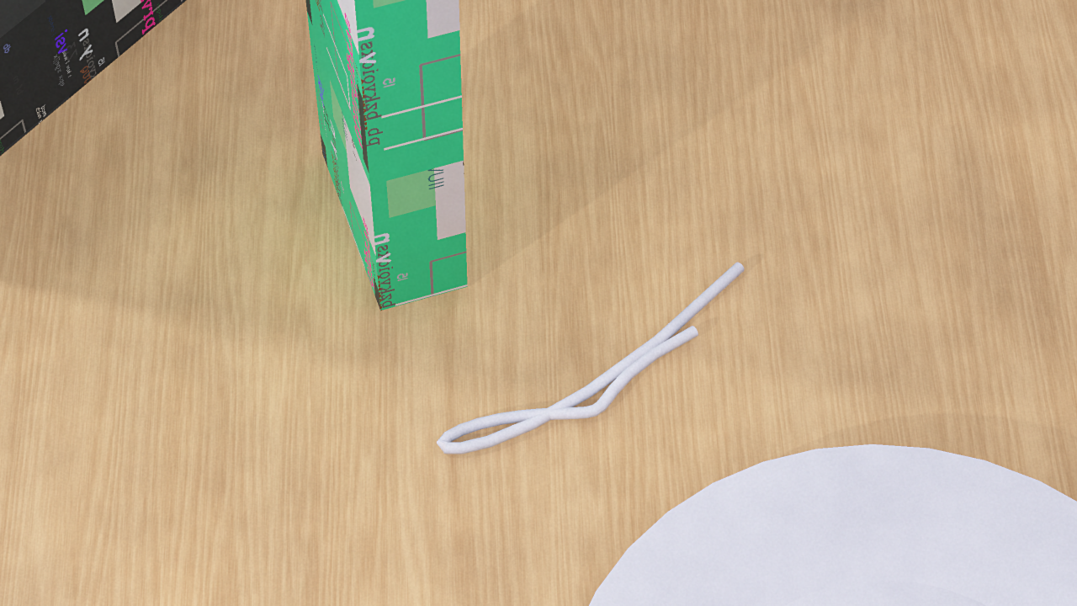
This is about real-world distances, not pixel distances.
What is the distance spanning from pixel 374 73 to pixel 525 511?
0.181 metres

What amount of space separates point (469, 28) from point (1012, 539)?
0.331 meters

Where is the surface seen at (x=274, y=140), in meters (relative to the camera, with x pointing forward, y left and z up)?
(0.999, 0.111, 0.068)

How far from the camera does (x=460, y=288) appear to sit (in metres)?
0.956

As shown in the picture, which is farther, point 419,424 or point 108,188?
point 108,188

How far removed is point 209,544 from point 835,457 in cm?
23.8

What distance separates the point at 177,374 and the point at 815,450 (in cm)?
25.1

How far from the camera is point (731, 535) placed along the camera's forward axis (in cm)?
88.0

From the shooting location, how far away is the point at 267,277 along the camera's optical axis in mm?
959

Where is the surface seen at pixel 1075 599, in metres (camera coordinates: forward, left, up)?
(0.868, -0.196, -0.108)

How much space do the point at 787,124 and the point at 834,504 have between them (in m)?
0.192

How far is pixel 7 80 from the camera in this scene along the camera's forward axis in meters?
0.968

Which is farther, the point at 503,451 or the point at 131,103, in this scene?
the point at 131,103

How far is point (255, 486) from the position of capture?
2.967ft

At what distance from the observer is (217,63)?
102.3 cm

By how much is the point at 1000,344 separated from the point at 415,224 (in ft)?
0.780

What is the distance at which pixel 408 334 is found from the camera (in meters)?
0.944

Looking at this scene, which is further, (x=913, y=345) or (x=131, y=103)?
(x=131, y=103)

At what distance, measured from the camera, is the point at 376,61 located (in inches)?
32.54

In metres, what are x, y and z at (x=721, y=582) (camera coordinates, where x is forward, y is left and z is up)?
(0.871, -0.067, -0.103)

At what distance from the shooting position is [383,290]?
93.9cm
